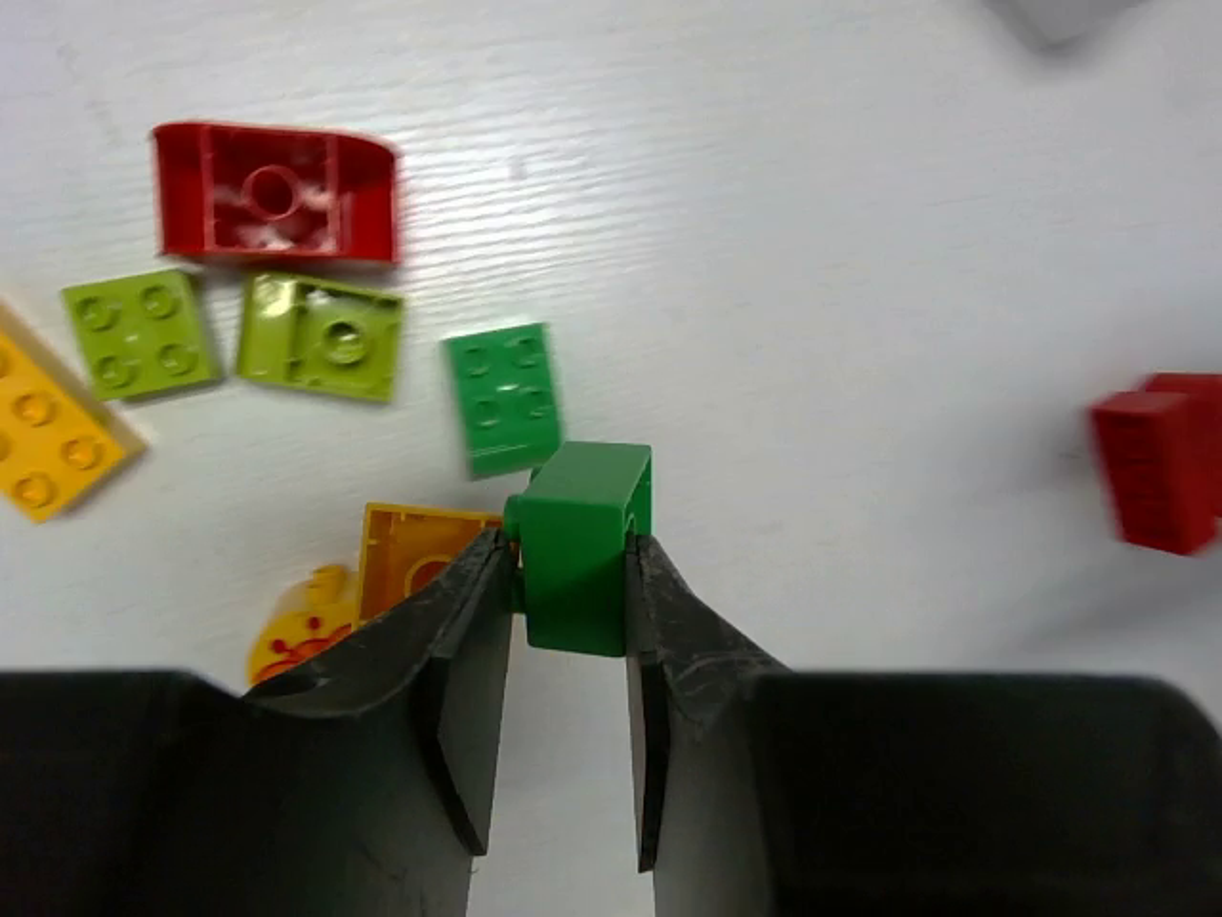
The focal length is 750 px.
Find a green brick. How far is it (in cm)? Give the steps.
Pixel: (142, 335)
Edge pixels: (83, 351), (200, 315)
Apparent size = √((200 − 83)² + (351 − 315)²) = 122 px
Real size ≈ 3.2 cm
Distance from the camera = focal length × real size ÷ apparent size = 750 × 3.2 ÷ 122 = 19.7 cm
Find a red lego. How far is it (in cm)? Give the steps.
Pixel: (249, 191)
Edge pixels: (159, 188), (394, 195)
Apparent size = √((394 − 159)² + (195 − 188)²) = 235 px
Real size ≈ 5.6 cm
Distance from the camera = focal length × real size ÷ apparent size = 750 × 5.6 ÷ 235 = 17.9 cm
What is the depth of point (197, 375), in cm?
19.8
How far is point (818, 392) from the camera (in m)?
0.245
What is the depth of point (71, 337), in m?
0.203
